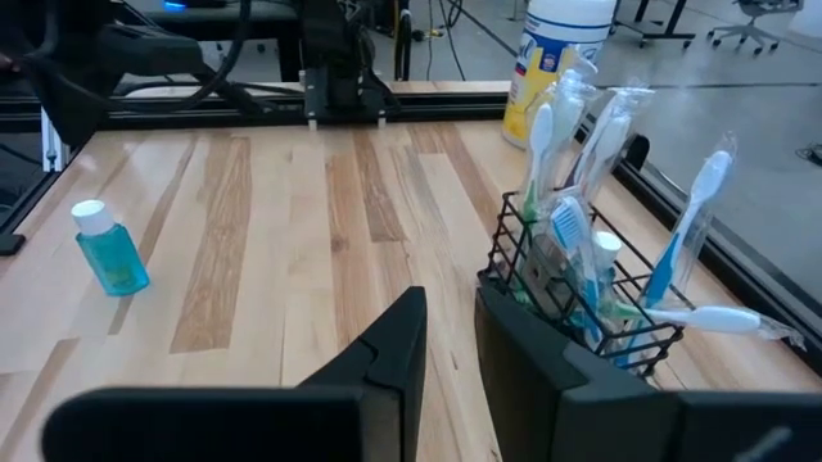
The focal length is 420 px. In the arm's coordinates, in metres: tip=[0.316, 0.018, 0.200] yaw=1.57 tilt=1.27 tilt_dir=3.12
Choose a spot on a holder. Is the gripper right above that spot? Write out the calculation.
Holder: at (585, 308)
Spot straight below the gripper: below the image
Offset right in the image ≈ 0.109 m
Offset up in the image ≈ 0.108 m
Image right, in the arm's axes = (cos(yaw), sin(yaw)) = (cos(1.57), sin(1.57)) = (0.001, 1.000)
Image up, in the arm's axes = (-sin(yaw), cos(yaw)) = (-1.000, 0.001)
Move = offset right × image right + offset up × image up = 0.109 × (0.001, 1.000) + 0.108 × (-1.000, 0.001) = (-0.108, 0.109) m
Goal = tip + move = (0.316, 0.018) + (-0.108, 0.109) = (0.208, 0.127) m
Length of the move = √((-0.108)² + 0.109²) = 0.153 m
Lined up (within 0.02 m)? 0.153 ≥ 0.02, so no
